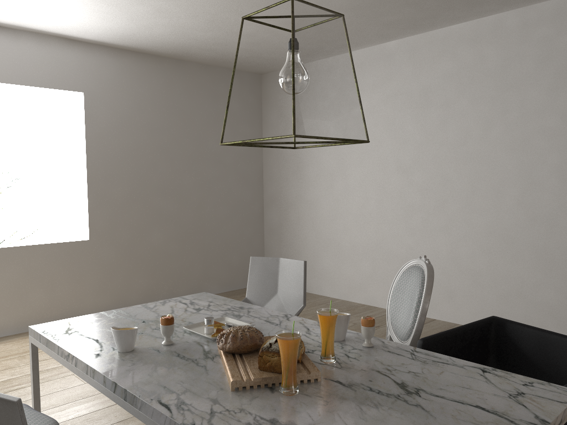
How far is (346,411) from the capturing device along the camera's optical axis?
4.02ft

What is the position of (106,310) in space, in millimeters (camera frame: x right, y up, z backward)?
(-1578, -868, -4374)

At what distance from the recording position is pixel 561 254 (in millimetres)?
3382

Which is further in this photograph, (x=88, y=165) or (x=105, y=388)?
(x=88, y=165)

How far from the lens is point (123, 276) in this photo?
14.7ft

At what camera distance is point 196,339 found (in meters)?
1.82

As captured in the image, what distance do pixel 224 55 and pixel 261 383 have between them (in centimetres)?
386

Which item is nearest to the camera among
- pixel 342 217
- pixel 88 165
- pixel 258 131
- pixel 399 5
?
pixel 399 5

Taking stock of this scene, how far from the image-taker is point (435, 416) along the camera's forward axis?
119cm

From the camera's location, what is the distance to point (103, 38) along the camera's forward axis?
13.4 ft

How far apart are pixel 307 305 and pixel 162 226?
1.58 meters

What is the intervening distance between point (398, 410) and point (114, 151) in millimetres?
3766

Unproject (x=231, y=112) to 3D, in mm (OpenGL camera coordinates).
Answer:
(-552, 1074, -5261)

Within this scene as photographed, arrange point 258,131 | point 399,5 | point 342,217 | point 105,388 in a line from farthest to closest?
1. point 258,131
2. point 342,217
3. point 399,5
4. point 105,388

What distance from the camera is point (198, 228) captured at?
16.5 feet

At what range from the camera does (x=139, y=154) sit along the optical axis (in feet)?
14.9

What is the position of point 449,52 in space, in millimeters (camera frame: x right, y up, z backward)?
(1314, 1270, -3898)

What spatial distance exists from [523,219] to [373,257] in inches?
54.6

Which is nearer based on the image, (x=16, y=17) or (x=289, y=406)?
(x=289, y=406)

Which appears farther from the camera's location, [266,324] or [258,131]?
[258,131]

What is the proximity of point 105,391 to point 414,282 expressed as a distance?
4.19 ft

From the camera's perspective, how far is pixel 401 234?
14.1 feet

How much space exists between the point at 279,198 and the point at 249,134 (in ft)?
2.56
